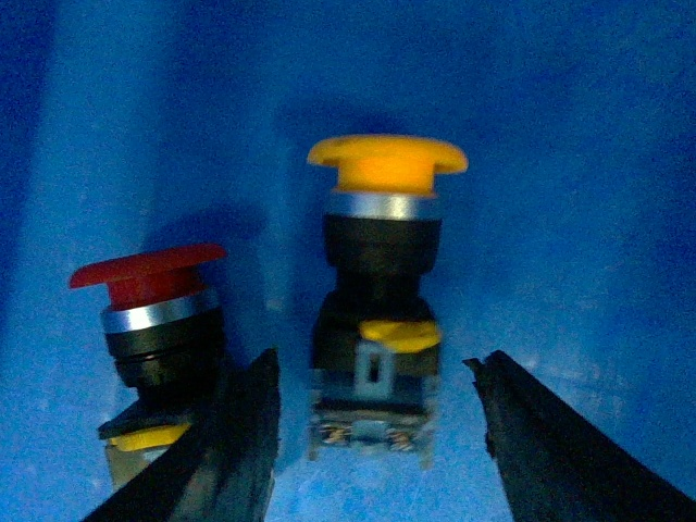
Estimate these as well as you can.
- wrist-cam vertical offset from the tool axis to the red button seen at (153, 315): Up by 0.4 cm.
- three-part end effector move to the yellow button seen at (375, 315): Left by 0.1 cm, up by 0.6 cm and forward by 1.0 cm.
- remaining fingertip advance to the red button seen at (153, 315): 1.3 cm.
